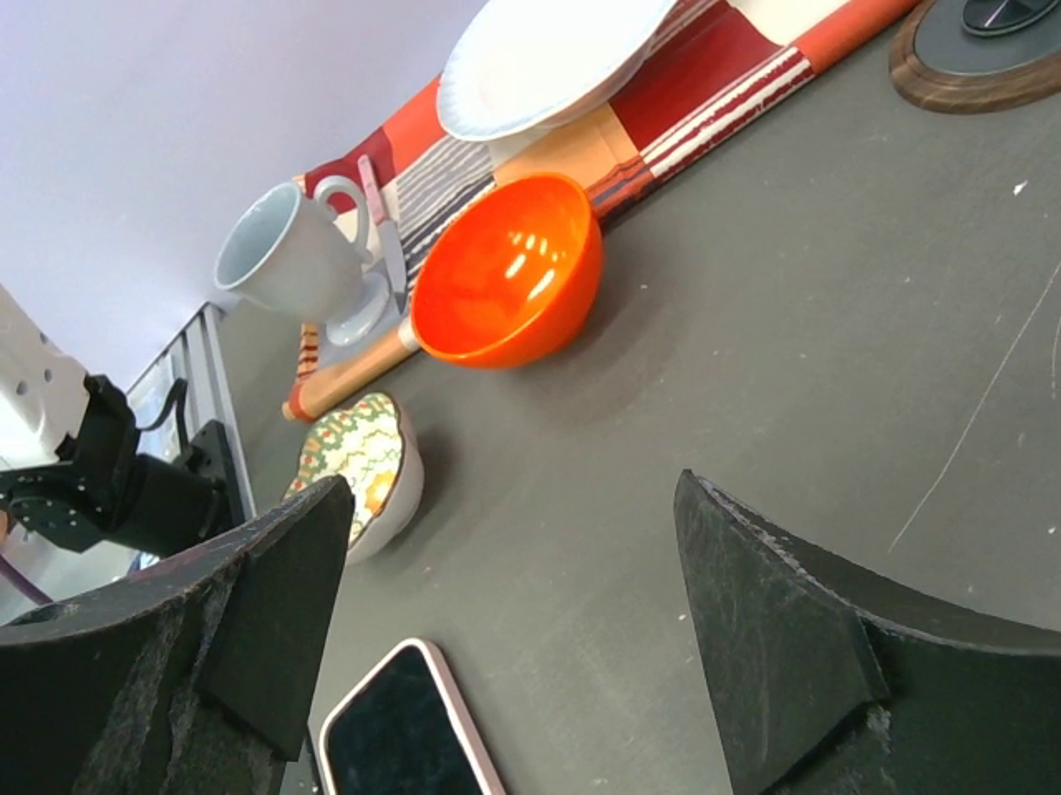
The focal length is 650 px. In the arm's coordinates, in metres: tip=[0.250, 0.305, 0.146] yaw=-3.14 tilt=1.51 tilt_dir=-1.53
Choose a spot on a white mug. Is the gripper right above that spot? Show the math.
White mug: at (285, 257)
Spot straight below the gripper: (717, 633)
Gap right in the picture ≈ -0.204 m
Gap up in the picture ≈ 0.241 m
Picture right, in the arm's axes = (cos(yaw), sin(yaw)) = (cos(-3.14), sin(-3.14)) = (-1.000, -0.002)
Picture up, in the arm's axes = (-sin(yaw), cos(yaw)) = (0.002, -1.000)
Move = gap right × picture right + gap up × picture up = -0.204 × (-1.000, -0.002) + 0.241 × (0.002, -1.000) = (0.204, -0.241) m
Target = tip + move = (0.250, 0.305) + (0.204, -0.241) = (0.454, 0.064) m
Distance to move = √(0.204² + (-0.241)²) = 0.316 m
Lined up (within 0.02 m)? 0.316 ≥ 0.02, so no
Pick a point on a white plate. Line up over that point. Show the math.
White plate: at (528, 58)
Spot straight below the gripper: (717, 633)
Gap right in the picture ≈ -0.057 m
Gap up in the picture ≈ 0.422 m
Picture right, in the arm's axes = (cos(yaw), sin(yaw)) = (cos(-3.14), sin(-3.14)) = (-1.000, -0.002)
Picture up, in the arm's axes = (-sin(yaw), cos(yaw)) = (0.002, -1.000)
Move = gap right × picture right + gap up × picture up = -0.057 × (-1.000, -0.002) + 0.422 × (0.002, -1.000) = (0.058, -0.422) m
Target = tip + move = (0.250, 0.305) + (0.058, -0.422) = (0.308, -0.117) m
Distance to move = √(0.058² + (-0.422)²) = 0.426 m
Lined up already (within 0.02 m)? 0.426 ≥ 0.02, so no
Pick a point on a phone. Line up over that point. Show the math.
Phone: at (400, 736)
Spot straight below the gripper: (717, 633)
Gap right in the picture ≈ -0.146 m
Gap up in the picture ≈ -0.024 m
Picture right, in the arm's axes = (cos(yaw), sin(yaw)) = (cos(-3.14), sin(-3.14)) = (-1.000, -0.002)
Picture up, in the arm's axes = (-sin(yaw), cos(yaw)) = (0.002, -1.000)
Move = gap right × picture right + gap up × picture up = -0.146 × (-1.000, -0.002) + (-0.024) × (0.002, -1.000) = (0.146, 0.024) m
Target = tip + move = (0.250, 0.305) + (0.146, 0.024) = (0.396, 0.329) m
Distance to move = √(0.146² + 0.024²) = 0.148 m
Lined up already (within 0.02 m)? 0.148 ≥ 0.02, so no
